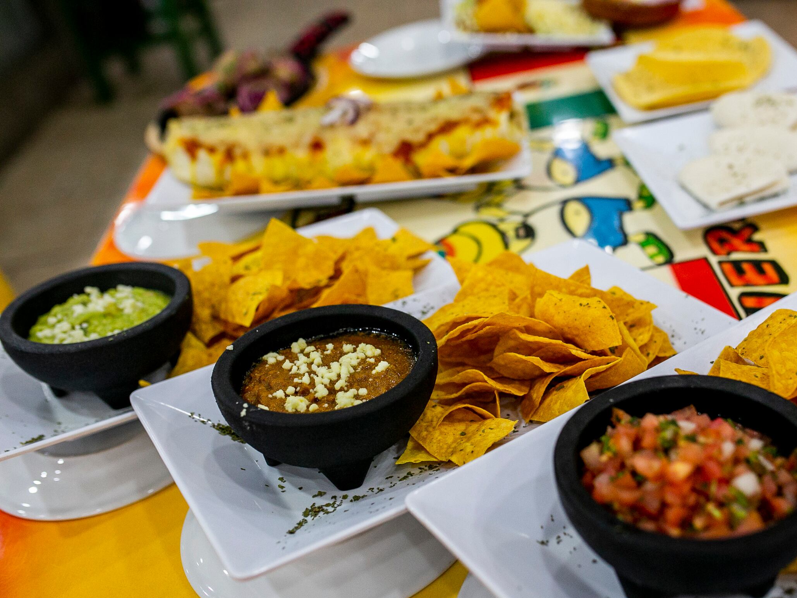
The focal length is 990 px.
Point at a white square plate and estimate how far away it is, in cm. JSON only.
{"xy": [256, 488], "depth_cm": 52.2}
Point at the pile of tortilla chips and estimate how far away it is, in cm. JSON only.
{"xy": [526, 353], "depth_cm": 55.6}
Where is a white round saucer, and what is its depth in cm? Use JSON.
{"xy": [320, 578], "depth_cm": 50.8}
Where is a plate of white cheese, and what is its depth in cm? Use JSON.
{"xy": [760, 155], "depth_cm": 79.5}
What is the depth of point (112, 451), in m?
0.592
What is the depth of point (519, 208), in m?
0.831
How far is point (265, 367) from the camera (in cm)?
53.3
